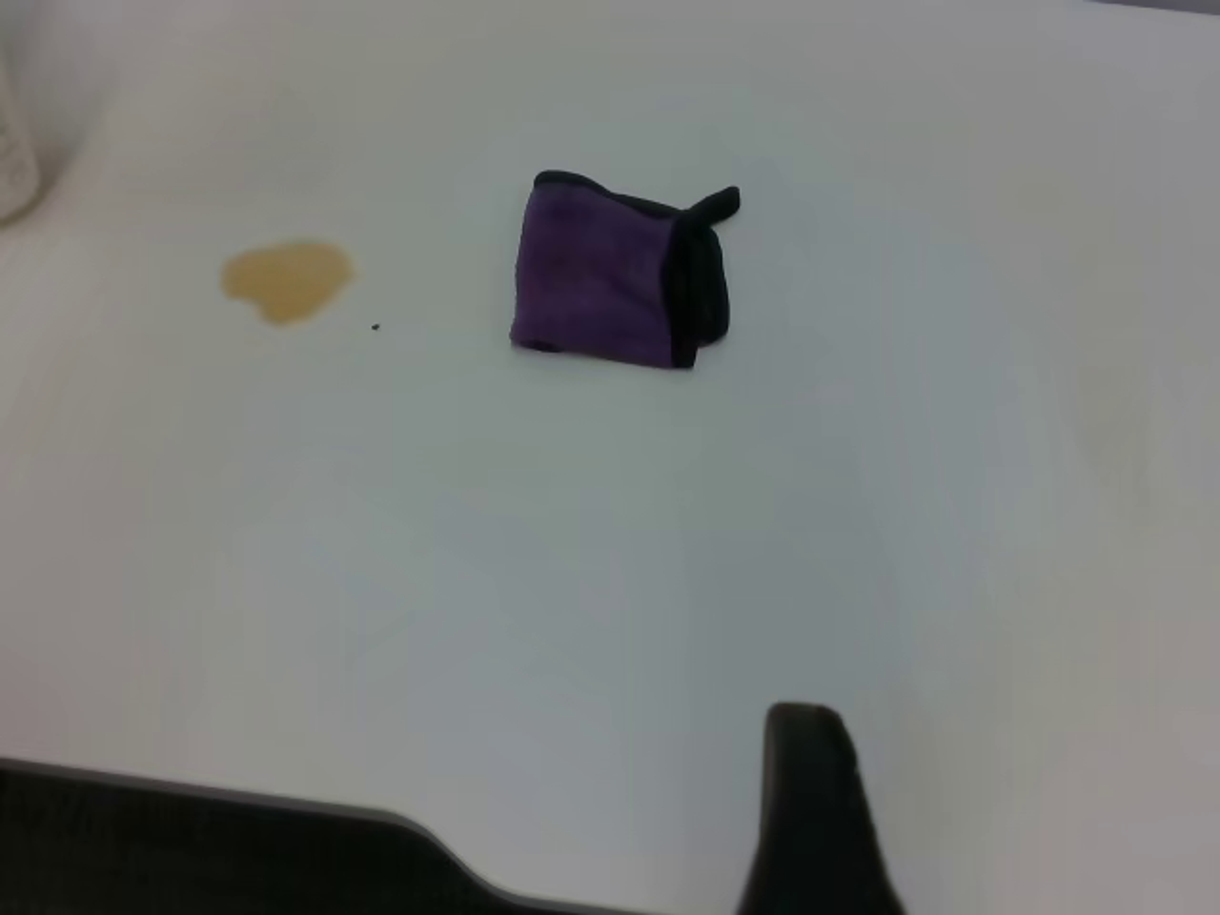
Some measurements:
Prompt: From this photo, how wide is the stain seen at column 290, row 281?
Response: 6.4 cm

Prompt: Work out how far the stain seen at column 290, row 281 is from the camera's viewpoint.
Response: 61.4 cm

